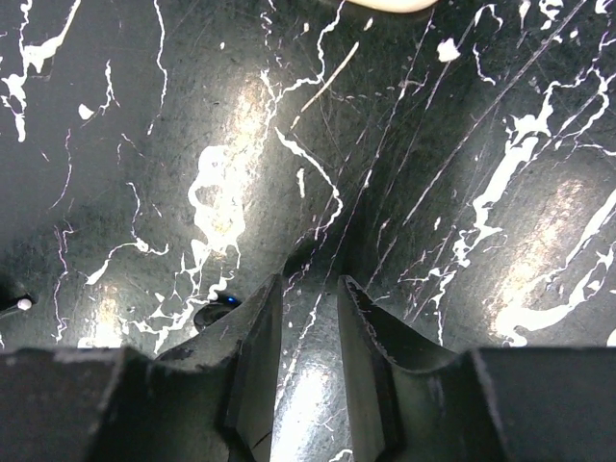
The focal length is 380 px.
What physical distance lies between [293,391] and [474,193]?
4.67 inches

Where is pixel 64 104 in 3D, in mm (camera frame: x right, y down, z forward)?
(-99, -52, 148)

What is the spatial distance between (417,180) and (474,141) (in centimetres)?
2.2

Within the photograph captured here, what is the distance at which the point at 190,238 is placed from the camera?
0.520 feet

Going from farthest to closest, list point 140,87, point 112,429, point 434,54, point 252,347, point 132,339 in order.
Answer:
point 132,339 → point 140,87 → point 434,54 → point 252,347 → point 112,429

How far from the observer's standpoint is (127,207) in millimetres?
159

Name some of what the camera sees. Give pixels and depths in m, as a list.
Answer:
- table (145, 144): 0.148 m

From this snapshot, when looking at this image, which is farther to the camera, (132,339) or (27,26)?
(132,339)

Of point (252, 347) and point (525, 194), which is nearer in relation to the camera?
point (252, 347)

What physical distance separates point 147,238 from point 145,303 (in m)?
0.034

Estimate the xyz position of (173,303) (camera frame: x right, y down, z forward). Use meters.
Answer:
(-0.063, 0.031, 0.172)

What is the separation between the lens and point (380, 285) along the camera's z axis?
5.88 inches

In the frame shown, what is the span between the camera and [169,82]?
13.8 cm

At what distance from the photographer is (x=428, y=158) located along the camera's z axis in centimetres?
13.0

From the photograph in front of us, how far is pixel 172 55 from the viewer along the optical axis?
0.134 m

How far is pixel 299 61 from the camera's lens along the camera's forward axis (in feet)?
0.416

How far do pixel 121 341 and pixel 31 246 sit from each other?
0.202 feet

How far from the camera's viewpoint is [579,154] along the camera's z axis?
0.396 feet
